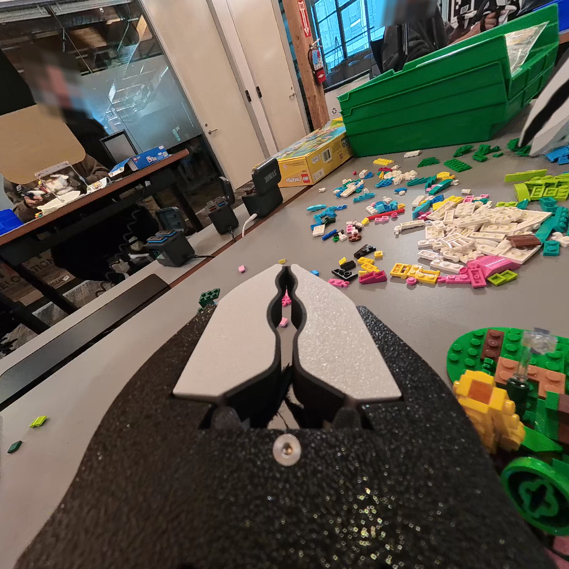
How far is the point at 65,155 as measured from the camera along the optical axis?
3.780 ft

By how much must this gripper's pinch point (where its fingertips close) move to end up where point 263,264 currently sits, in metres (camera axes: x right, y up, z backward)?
(-0.030, 0.019, -0.190)

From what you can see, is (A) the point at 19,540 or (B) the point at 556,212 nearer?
(A) the point at 19,540

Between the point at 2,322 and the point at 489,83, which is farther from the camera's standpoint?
the point at 2,322

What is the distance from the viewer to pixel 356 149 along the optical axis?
55.7 centimetres

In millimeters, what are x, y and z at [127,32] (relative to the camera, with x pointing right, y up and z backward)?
(-1849, 2969, -2808)

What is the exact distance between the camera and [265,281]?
11.0 cm

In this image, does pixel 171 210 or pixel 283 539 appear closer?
pixel 283 539

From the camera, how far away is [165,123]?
3282mm

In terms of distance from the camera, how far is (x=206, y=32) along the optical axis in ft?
10.864

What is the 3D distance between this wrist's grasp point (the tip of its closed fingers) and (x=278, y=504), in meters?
0.112

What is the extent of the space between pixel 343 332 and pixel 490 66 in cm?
47.5

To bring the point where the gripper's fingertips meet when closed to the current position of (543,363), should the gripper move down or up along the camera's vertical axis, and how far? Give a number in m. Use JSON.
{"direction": "down", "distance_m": 0.051}

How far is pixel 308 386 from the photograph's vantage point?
0.228 ft

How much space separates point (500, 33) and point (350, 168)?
322 mm

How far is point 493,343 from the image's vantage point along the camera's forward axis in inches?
5.62

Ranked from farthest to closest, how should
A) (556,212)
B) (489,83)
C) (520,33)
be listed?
(520,33), (489,83), (556,212)

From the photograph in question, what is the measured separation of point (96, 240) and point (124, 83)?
278.9cm

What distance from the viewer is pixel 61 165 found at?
114.5 centimetres

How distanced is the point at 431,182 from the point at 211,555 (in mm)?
409

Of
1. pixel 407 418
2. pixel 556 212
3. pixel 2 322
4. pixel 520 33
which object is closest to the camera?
pixel 407 418

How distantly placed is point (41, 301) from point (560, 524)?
4.227 meters

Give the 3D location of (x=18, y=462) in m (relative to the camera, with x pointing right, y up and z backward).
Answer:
(-0.238, -0.159, -0.213)

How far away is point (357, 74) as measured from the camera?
11.886 ft

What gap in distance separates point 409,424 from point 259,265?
0.295 metres

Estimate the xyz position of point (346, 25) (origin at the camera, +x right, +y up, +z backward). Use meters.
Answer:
(1.020, 4.261, -3.920)

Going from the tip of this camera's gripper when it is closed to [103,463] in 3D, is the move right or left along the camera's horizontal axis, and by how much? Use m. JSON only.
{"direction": "left", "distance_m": 0.039}
